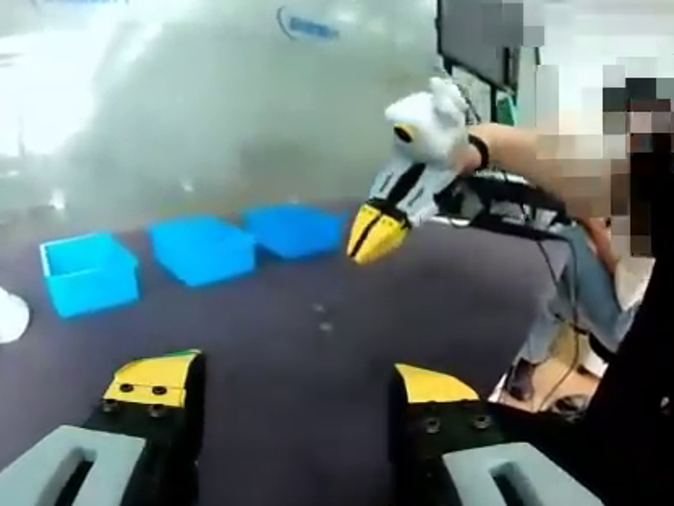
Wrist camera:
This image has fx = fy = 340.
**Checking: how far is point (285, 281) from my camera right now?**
49.3 centimetres

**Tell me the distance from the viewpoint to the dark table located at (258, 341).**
33.9 centimetres

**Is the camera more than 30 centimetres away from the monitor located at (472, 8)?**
yes

